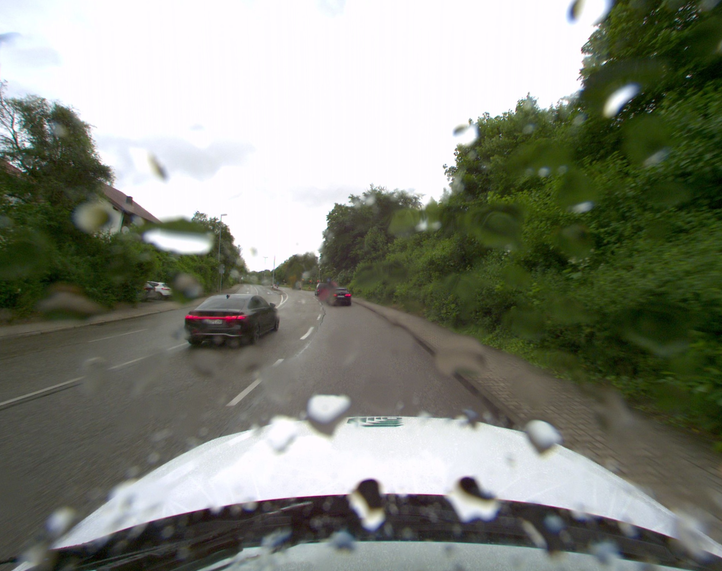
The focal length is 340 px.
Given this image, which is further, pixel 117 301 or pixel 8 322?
pixel 117 301

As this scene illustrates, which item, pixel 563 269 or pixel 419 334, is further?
pixel 419 334

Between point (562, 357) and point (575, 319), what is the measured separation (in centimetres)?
73

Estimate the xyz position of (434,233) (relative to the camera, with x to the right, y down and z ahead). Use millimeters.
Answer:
(5946, -4093, 26669)

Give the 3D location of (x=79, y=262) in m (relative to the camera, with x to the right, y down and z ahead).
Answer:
(-14.11, -1.15, 17.32)

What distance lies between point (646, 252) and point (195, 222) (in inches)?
1909

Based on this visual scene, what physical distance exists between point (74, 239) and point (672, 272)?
24.2 m

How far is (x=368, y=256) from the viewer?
49.7 m

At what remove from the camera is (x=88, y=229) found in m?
18.6

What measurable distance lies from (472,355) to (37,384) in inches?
311

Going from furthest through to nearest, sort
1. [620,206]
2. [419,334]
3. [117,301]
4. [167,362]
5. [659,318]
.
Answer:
[117,301] > [419,334] > [167,362] > [620,206] > [659,318]

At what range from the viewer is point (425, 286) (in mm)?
16916

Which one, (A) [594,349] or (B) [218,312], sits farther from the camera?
(B) [218,312]

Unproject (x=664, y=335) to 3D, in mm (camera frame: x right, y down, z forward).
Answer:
(3369, 551, 3623)

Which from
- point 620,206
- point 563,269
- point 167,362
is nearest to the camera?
point 620,206

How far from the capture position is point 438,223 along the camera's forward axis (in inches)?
1068

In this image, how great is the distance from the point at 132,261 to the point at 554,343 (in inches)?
858

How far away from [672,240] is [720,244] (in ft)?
2.93

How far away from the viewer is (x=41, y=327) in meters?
13.2

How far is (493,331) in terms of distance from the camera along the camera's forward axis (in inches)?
346

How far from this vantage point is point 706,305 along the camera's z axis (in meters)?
3.11

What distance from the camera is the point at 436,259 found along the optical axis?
44.2 ft

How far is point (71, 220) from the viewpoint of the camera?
17406 millimetres
